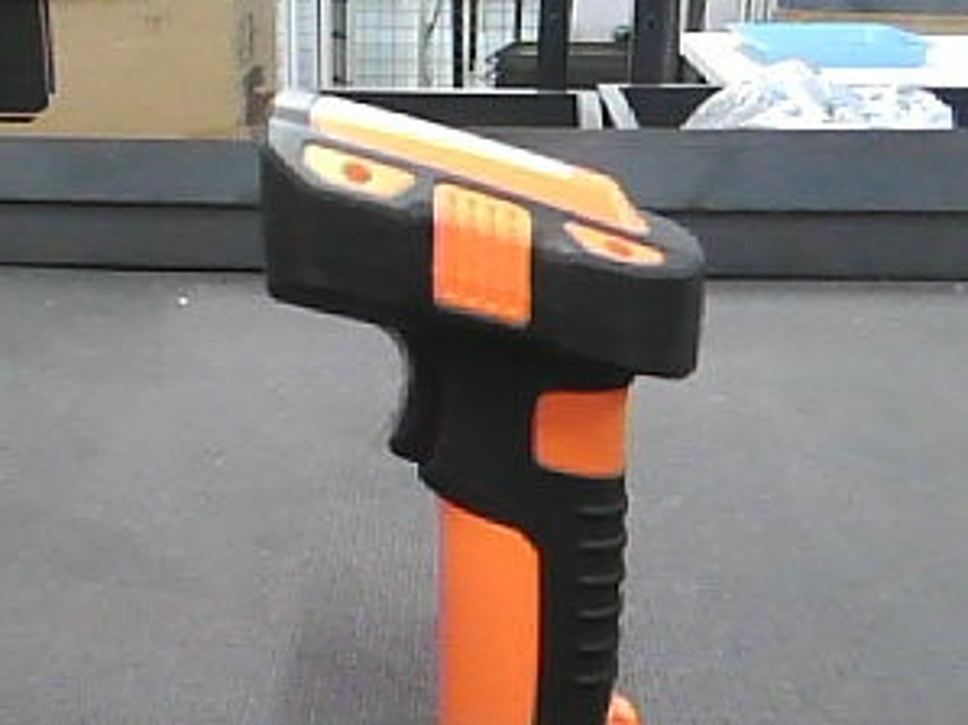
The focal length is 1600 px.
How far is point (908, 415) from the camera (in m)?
0.70
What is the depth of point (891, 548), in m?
0.57
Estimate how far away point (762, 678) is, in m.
0.49
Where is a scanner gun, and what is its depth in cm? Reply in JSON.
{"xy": [503, 438], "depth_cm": 34.7}
